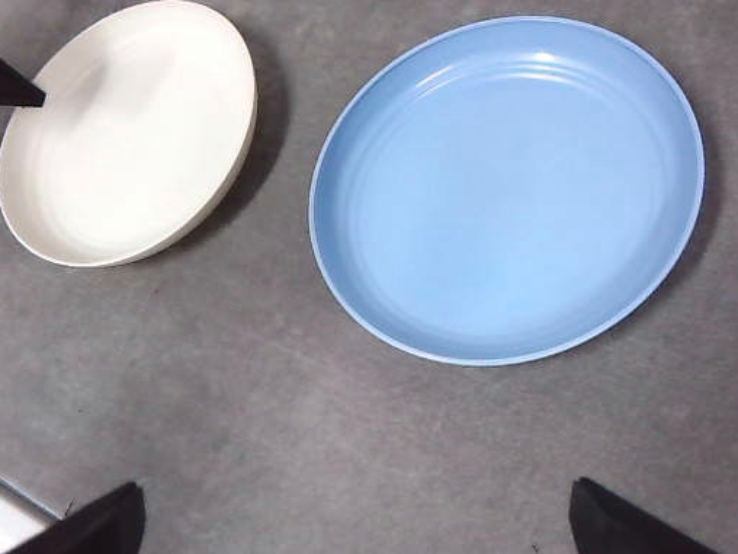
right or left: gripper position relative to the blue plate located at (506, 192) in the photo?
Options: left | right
left
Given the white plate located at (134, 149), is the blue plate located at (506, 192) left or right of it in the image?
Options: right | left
right
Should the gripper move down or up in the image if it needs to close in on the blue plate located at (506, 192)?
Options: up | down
up
